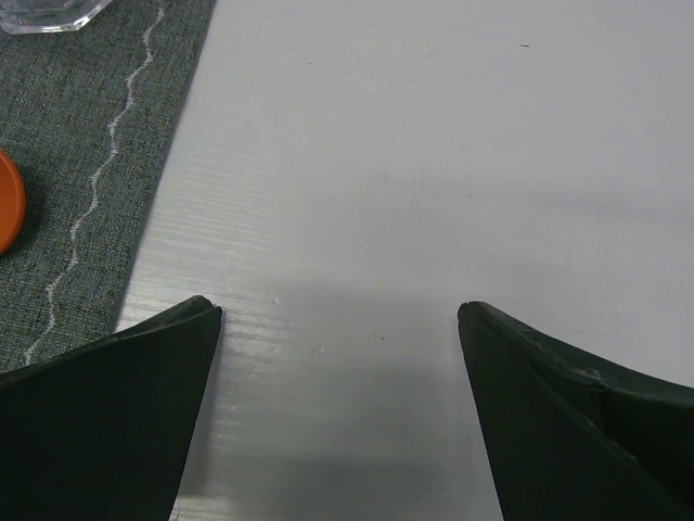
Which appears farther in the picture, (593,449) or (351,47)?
(351,47)

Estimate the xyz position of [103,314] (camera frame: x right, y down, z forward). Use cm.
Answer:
(-8.2, 1.9, 14.4)

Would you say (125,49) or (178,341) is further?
(125,49)

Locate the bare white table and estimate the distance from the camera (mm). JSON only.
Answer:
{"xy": [434, 162], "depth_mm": 183}

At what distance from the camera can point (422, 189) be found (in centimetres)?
17.8

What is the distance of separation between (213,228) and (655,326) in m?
0.184

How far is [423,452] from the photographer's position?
0.149 metres

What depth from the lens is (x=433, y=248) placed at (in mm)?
171

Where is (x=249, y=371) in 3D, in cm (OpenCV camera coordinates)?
(-3.3, 4.0, 14.9)

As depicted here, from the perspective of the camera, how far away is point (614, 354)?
169 millimetres

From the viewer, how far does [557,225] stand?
0.597 ft

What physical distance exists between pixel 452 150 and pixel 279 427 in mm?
132

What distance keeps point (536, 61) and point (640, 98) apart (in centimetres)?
5.6

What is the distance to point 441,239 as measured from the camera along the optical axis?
0.567 ft

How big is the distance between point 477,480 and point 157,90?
19.4 cm

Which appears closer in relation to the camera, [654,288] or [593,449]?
[593,449]

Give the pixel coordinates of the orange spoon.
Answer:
(9,201)

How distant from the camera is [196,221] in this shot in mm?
161

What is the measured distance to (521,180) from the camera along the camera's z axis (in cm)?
18.6
